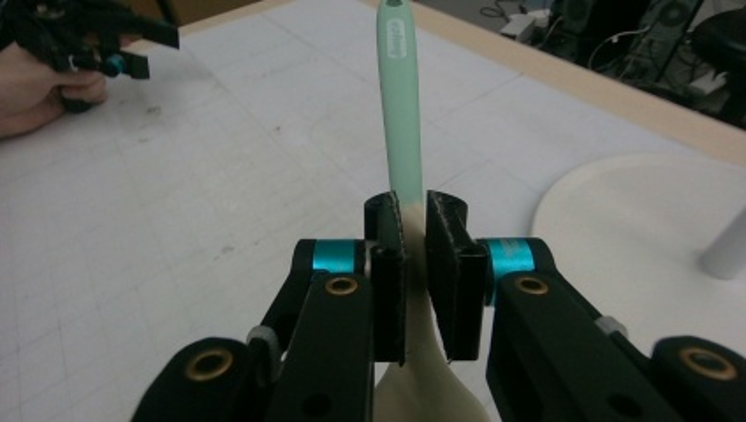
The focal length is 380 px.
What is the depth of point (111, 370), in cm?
22.3
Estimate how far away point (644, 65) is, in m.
1.507
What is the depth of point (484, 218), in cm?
27.5
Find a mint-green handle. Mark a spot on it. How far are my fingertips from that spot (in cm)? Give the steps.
Where the fingertips would meet: at (402, 232), depth: about 11.2 cm
Mint-green handle: at (396, 46), depth: about 11.1 cm
Forward = object depth - fingertip depth = 11.1 - 11.2 = -0.1 cm
Right of the fingertips: about -0.2 cm
Down from the fingertips: about -5.4 cm
Total distance = sqrt(forward^2 + right^2 + down^2) = sqrt((-0.1)^2 + (-0.2)^2 + (-5.4)^2) = 5.4 cm
